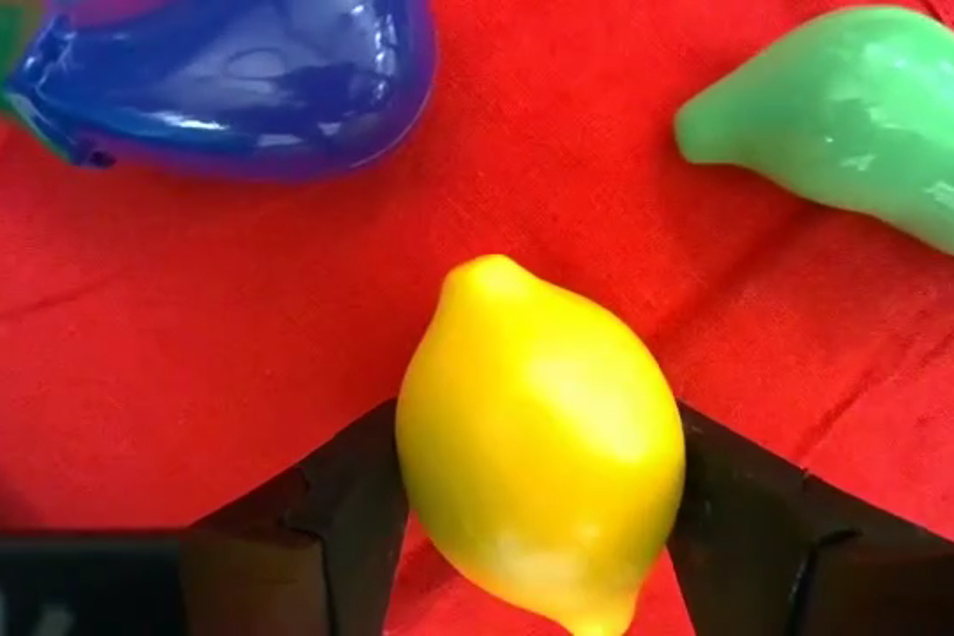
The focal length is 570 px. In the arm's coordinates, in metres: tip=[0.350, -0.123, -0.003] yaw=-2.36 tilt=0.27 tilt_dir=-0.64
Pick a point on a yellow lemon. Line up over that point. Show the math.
Yellow lemon: at (539, 449)
Spot straight below the gripper: (533, 424)
Error right in the image ≈ -0.001 m
Error up in the image ≈ 0.005 m (as if seen from straight overhead; perspective puts the point's pixel below the landing spot)
Image right, in the arm's axes = (cos(yaw), sin(yaw)) = (cos(-2.36), sin(-2.36)) = (-0.710, -0.704)
Image up, in the arm's axes = (-sin(yaw), cos(yaw)) = (0.704, -0.710)
Move = error right × image right + error up × image up = -0.001 × (-0.710, -0.704) + 0.005 × (0.704, -0.710) = (0.004, -0.003) m
Goal = tip + move = (0.350, -0.123) + (0.004, -0.003) = (0.354, -0.126) m
Length of the move = √(0.004² + (-0.003)²) = 0.005 m
Lined up to begin with (within 0.02 m)? 0.005 < 0.02, so yes
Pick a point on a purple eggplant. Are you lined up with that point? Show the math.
Purple eggplant: at (221, 80)
Spot straight below the gripper: (533, 424)
Error right in the image ≈ -0.043 m
Error up in the image ≈ 0.054 m
Image right, in the arm's axes = (cos(yaw), sin(yaw)) = (cos(-2.36), sin(-2.36)) = (-0.710, -0.704)
Image up, in the arm's axes = (-sin(yaw), cos(yaw)) = (0.704, -0.710)
Move = error right × image right + error up × image up = -0.043 × (-0.710, -0.704) + 0.054 × (0.704, -0.710) = (0.069, -0.008) m
Goal = tip + move = (0.350, -0.123) + (0.069, -0.008) = (0.419, -0.131) m
Length of the move = √(0.069² + (-0.008)²) = 0.069 m
Lined up (within 0.02 m)? 0.069 ≥ 0.02, so no
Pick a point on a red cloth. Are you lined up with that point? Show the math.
Red cloth: at (175, 336)
Spot straight below the gripper: (533, 424)
Error right in the image ≈ -0.067 m
Error up in the image ≈ 0.017 m
Image right, in the arm's axes = (cos(yaw), sin(yaw)) = (cos(-2.36), sin(-2.36)) = (-0.710, -0.704)
Image up, in the arm's axes = (-sin(yaw), cos(yaw)) = (0.704, -0.710)
Move = error right × image right + error up × image up = -0.067 × (-0.710, -0.704) + 0.017 × (0.704, -0.710) = (0.060, 0.035) m
Goal = tip + move = (0.350, -0.123) + (0.060, 0.035) = (0.410, -0.088) m
Length of the move = √(0.060² + 0.035²) = 0.069 m
Lined up (within 0.02 m)? 0.069 ≥ 0.02, so no
